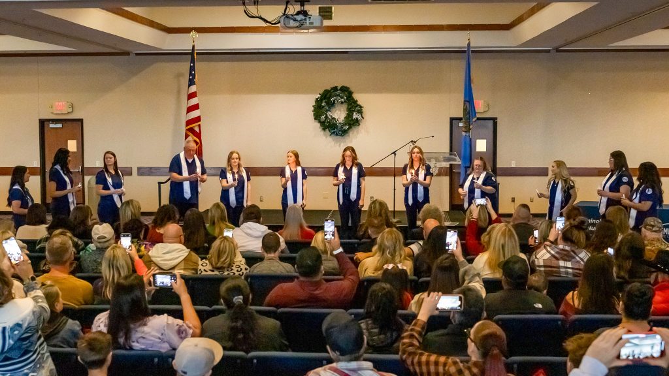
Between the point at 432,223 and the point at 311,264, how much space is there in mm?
1862

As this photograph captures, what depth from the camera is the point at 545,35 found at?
9625mm

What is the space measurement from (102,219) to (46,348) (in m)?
5.74

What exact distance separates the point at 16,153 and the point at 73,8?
18.8 feet

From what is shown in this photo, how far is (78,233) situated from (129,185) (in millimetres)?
5948

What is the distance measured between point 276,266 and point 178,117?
25.4 feet

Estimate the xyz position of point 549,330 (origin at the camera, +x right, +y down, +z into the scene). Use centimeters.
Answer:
(119, 79, 354)

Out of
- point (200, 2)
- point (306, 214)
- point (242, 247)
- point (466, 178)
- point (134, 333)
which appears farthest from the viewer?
point (306, 214)

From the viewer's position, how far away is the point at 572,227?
4891 millimetres

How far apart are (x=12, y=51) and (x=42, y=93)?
2.99ft

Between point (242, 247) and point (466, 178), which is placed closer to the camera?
point (242, 247)

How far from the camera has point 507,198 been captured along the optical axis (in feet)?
38.1

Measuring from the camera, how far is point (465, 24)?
10.9 meters

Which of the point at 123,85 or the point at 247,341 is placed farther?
the point at 123,85

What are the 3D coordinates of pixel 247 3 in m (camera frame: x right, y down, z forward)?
(-1.05, -2.23, 7.72)

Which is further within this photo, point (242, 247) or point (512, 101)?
point (512, 101)

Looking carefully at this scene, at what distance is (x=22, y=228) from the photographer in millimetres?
6258

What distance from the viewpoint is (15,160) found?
12031 millimetres

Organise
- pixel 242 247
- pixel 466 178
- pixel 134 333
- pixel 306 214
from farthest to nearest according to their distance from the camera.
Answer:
pixel 306 214, pixel 466 178, pixel 242 247, pixel 134 333

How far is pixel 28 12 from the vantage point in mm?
7539

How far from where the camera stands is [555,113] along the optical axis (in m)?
11.5

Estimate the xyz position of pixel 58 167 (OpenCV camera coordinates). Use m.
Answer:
(-3.58, -0.27, 8.30)

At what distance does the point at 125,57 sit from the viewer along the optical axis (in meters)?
11.7
